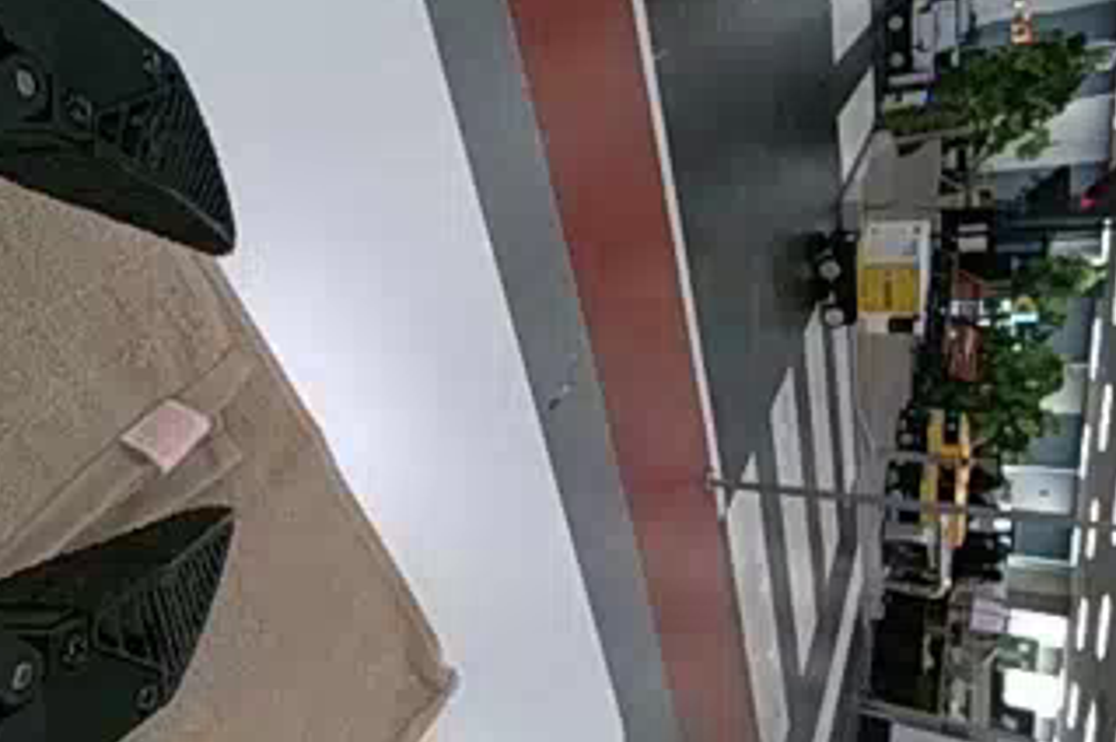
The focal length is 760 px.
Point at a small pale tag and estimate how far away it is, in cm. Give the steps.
Pixel: (166, 435)
Edge pixels: (144, 453), (191, 406)
Span in the image = √((191 - 144)² + (453 - 406)²) = 66 px
Real span ≈ 2.7 cm
Distance from the camera = focal length · real span / span in the image = 760 · 2.7 / 66 = 31.1 cm
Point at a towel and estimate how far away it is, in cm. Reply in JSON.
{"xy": [309, 572], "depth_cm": 38.9}
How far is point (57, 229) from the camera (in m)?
0.276
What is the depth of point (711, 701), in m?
3.623
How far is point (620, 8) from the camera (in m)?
2.645
